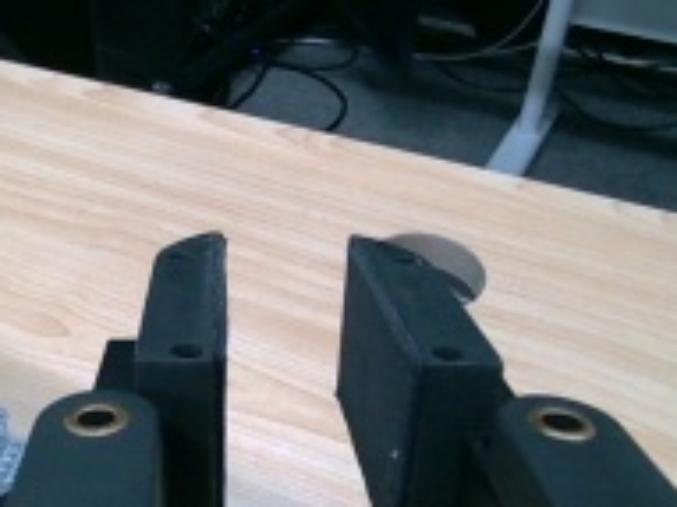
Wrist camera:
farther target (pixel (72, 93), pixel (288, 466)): pixel (72, 93)
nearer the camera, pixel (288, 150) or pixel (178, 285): pixel (178, 285)
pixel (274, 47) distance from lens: 190.1 centimeters
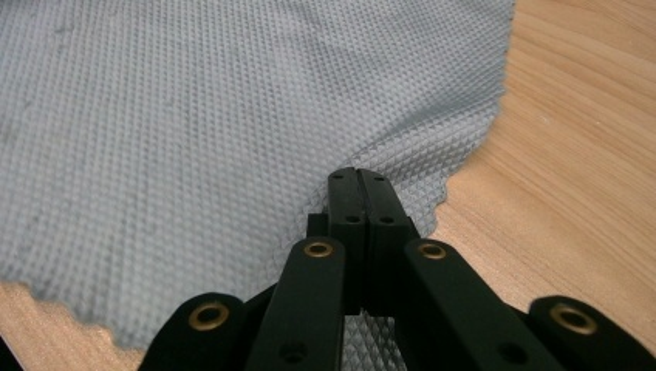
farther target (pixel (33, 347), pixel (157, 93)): pixel (157, 93)
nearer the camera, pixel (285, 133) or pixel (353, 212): pixel (353, 212)
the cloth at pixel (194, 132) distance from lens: 11.7 centimeters
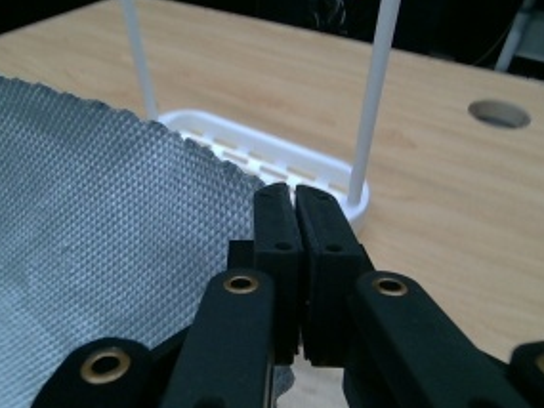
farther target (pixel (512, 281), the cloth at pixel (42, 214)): pixel (512, 281)
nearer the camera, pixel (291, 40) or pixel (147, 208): pixel (147, 208)
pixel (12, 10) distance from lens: 103.9 centimeters
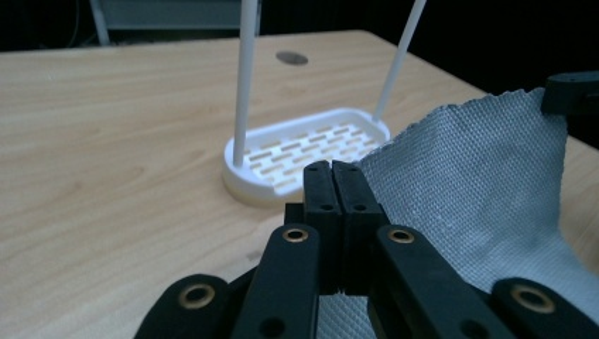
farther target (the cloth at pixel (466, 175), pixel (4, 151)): pixel (4, 151)
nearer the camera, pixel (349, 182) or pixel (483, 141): pixel (349, 182)
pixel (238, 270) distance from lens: 19.2 centimeters
